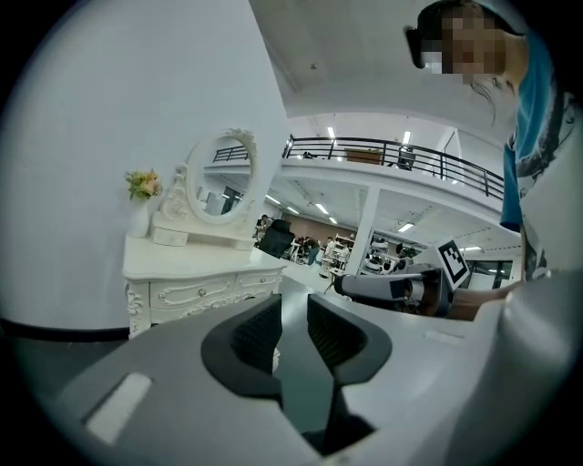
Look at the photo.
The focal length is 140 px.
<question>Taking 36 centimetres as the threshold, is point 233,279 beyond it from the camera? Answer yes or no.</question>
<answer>Yes.</answer>
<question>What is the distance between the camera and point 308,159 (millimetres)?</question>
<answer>I'd say 3079 millimetres.</answer>
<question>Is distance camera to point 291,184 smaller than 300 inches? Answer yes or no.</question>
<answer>Yes.</answer>
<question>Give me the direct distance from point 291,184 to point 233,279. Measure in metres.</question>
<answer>Approximately 3.916 metres.</answer>
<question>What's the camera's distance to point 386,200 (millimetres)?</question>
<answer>Estimated at 2783 millimetres.</answer>
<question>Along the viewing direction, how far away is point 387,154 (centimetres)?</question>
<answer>249.8 centimetres.</answer>
